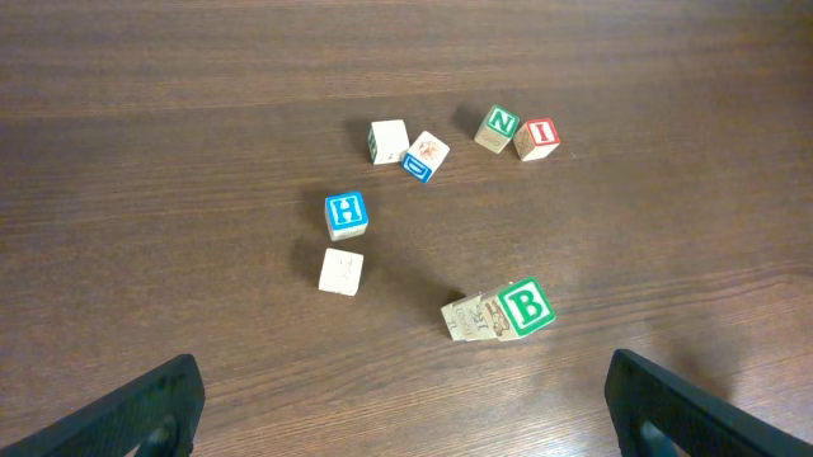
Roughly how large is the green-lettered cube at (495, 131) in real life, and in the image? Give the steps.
Actual span ≈ 4.2 cm
Edges: (487, 148), (508, 110)
Apparent span = sqrt((508 - 487)^2 + (148 - 110)^2) = 43 px
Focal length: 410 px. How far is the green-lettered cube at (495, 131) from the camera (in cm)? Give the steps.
Distance = focal length * actual span / apparent span = 410 * 4.2 / 43 = 40.0 cm
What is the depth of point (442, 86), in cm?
44.7
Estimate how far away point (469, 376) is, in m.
0.353
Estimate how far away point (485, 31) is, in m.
0.487
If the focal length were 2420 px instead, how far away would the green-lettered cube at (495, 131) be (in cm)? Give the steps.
Distance = focal length * actual span / apparent span = 2420 * 4.2 / 43 = 236.4 cm
